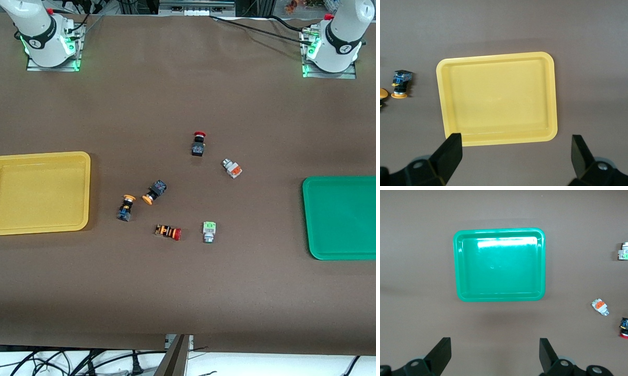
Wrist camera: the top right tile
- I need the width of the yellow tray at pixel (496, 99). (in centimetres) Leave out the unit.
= 33.4
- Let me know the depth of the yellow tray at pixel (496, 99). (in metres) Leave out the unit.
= 0.566
